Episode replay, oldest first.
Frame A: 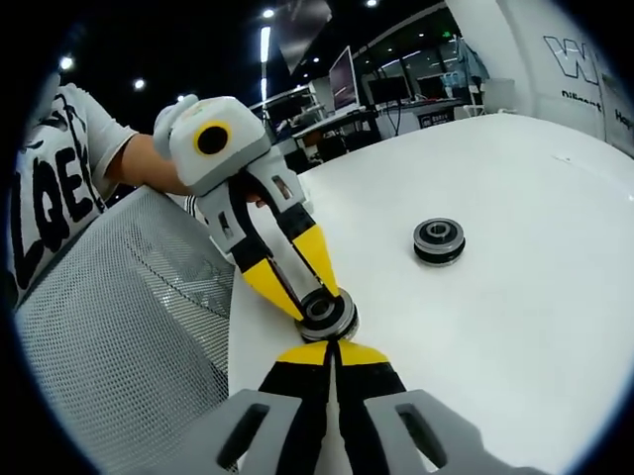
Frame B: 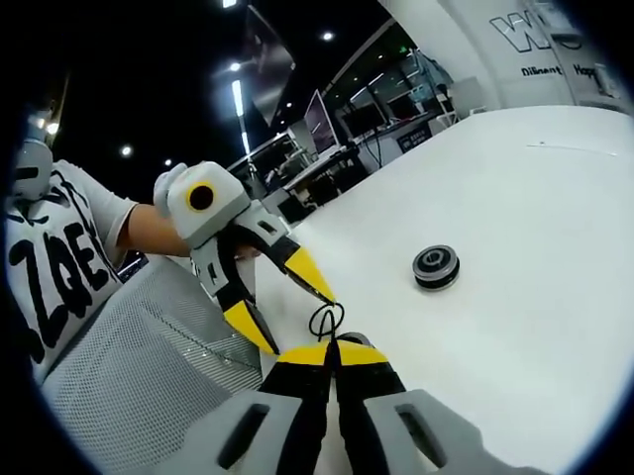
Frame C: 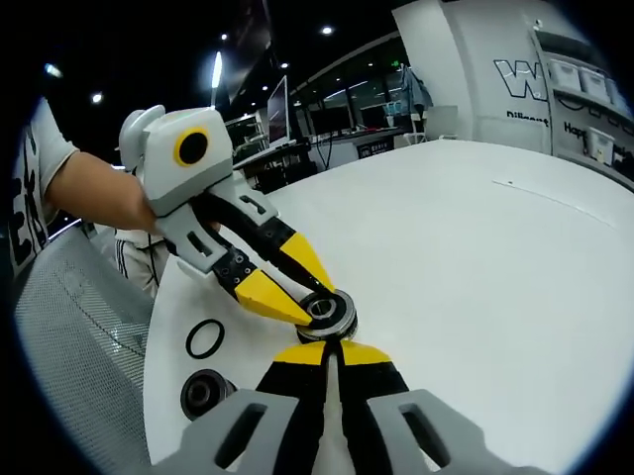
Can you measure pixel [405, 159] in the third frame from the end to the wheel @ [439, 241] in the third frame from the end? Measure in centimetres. roughly 29.3 centimetres
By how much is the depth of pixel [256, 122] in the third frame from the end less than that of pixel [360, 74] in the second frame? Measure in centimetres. 282.3 centimetres
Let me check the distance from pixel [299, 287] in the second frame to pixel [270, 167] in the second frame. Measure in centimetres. roughly 385.7 centimetres
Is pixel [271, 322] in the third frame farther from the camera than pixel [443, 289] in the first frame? yes
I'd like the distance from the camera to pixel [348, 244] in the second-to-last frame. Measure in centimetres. roughly 32.7 centimetres
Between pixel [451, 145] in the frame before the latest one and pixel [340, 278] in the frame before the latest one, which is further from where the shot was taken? pixel [451, 145] in the frame before the latest one
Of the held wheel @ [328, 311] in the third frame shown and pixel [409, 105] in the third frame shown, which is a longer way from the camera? pixel [409, 105] in the third frame shown
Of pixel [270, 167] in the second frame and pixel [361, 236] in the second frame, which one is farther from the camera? pixel [270, 167] in the second frame
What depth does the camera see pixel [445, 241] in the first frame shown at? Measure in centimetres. roughly 13.8 centimetres
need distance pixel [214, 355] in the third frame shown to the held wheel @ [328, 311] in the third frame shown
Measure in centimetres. roughly 10.2 centimetres
